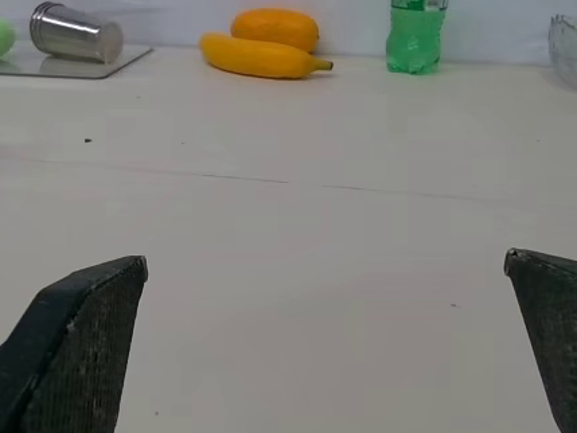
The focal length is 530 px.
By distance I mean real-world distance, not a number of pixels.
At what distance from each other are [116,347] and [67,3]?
728mm

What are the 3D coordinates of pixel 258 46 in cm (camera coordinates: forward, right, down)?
(56.9, -3.2, -18.2)

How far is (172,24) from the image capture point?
2.276 ft

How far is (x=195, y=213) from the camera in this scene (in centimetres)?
30.2

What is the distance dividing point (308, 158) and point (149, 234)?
0.142 m

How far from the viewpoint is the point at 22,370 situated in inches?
2.41

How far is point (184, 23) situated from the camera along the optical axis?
2.269ft

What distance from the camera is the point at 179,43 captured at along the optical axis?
2.302ft

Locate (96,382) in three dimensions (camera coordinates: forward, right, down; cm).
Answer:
(7.6, -2.8, 2.4)

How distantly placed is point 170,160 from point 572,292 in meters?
0.316

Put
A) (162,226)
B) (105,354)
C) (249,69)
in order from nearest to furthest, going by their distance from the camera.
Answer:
1. (105,354)
2. (162,226)
3. (249,69)

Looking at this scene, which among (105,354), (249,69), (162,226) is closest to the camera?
(105,354)

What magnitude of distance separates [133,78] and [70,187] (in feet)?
0.871

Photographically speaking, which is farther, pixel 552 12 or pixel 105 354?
pixel 552 12

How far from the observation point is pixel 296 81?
57.0 centimetres

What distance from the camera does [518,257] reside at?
10.1 centimetres

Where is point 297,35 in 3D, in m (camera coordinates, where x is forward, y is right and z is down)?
(0.650, 0.011, -0.220)

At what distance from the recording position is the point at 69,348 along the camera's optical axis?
0.220 ft

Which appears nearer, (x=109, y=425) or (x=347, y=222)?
(x=109, y=425)

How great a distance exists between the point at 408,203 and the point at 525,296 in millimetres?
223

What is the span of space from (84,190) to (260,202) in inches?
4.35

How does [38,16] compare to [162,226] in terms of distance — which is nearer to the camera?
[162,226]

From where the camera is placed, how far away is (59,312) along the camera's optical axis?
0.071m
